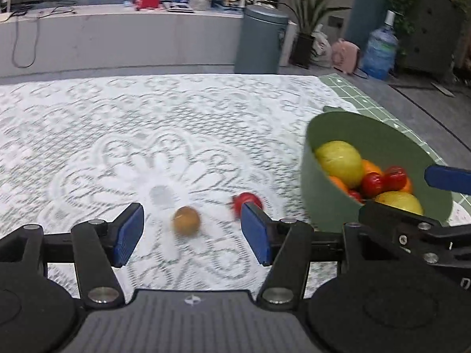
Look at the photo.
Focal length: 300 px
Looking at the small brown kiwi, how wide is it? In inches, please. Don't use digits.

One inch.

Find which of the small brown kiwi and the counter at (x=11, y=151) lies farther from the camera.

The counter.

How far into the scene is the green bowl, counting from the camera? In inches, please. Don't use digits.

Ten inches.

